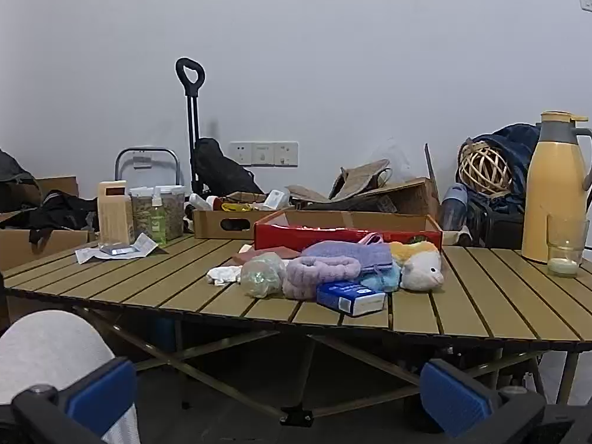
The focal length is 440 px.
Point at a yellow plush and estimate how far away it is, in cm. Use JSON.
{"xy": [401, 250], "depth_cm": 65.7}
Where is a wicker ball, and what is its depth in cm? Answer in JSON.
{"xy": [482, 167], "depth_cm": 123.9}
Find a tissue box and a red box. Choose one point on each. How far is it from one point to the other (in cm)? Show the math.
Tissue box: pixel (348, 297), depth ~ 50.9 cm
Red box: pixel (276, 229), depth ~ 74.6 cm
Difference across the image ~ 12.9 cm
Depth difference = 74.6 - 50.9 = 23.7 cm
Distance = sqrt(difference across the image**2 + depth difference**2) = sqrt(12.9**2 + 23.7**2) = 27.0 cm
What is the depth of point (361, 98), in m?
1.43
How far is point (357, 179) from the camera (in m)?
1.17
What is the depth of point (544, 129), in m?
0.74
